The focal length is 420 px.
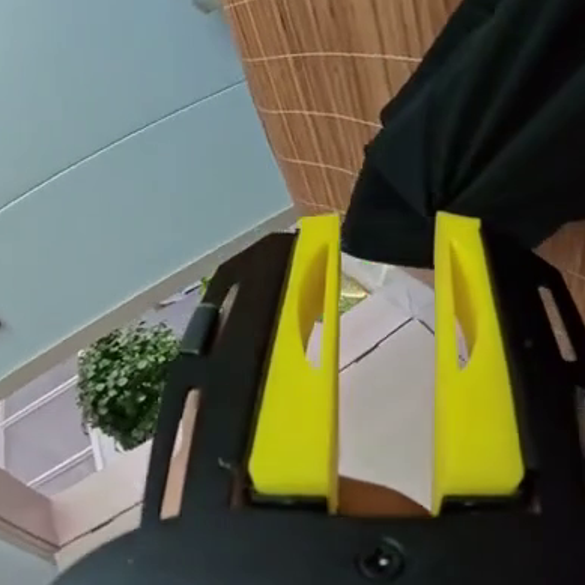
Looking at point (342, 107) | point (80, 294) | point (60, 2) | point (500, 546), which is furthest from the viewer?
point (80, 294)

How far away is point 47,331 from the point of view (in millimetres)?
1345

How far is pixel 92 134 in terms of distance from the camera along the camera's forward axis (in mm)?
1121

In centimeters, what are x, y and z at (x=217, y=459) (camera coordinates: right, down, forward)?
(-1.4, 2.9, 7.1)

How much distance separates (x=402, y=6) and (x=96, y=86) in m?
1.057

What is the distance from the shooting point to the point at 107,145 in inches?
45.55

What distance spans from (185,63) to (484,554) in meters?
1.331

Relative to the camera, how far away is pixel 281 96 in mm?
541

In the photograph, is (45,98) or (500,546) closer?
(500,546)

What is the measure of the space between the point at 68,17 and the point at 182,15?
12.87 inches

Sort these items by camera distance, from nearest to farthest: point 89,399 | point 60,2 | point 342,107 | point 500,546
point 500,546 → point 342,107 → point 60,2 → point 89,399

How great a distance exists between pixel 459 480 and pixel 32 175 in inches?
53.23

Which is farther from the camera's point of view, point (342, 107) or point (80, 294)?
point (80, 294)

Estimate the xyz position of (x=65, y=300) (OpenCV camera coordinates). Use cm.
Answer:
(-75.1, 4.3, 132.4)

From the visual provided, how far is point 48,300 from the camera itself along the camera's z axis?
51.17 inches

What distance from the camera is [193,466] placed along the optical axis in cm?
7.1

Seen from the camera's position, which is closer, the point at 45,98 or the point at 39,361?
the point at 45,98

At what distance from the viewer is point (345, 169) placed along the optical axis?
543mm

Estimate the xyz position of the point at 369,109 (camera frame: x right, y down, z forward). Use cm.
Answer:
(7.8, -19.8, 42.4)

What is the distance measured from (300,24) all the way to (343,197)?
251mm

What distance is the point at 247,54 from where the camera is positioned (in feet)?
1.759

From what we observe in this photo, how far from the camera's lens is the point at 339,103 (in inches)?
18.13

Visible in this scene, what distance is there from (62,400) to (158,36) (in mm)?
3359
